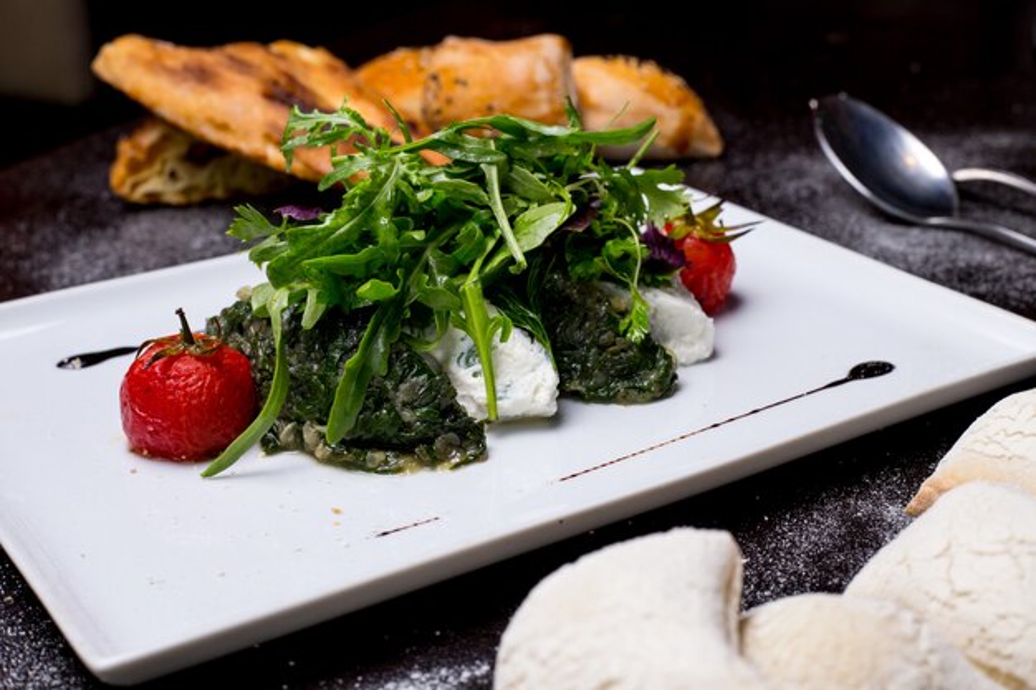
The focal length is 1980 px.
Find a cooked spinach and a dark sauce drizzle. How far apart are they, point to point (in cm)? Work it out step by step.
Cooked spinach: pixel (384, 414), depth ≈ 51.7 cm
Dark sauce drizzle: pixel (846, 379), depth ≈ 55.5 cm
Offset across the image ≈ 12.7 cm
Depth offset = 55.5 - 51.7 = 3.8 cm
Total distance = √(offset across the image² + depth offset²) = √(12.7² + 3.8²) = 13.3 cm
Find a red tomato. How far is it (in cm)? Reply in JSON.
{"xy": [186, 396], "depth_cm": 51.3}
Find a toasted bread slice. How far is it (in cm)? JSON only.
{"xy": [235, 91], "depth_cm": 73.1}
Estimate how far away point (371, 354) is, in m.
0.517
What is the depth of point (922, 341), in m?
0.579
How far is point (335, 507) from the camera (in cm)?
49.2
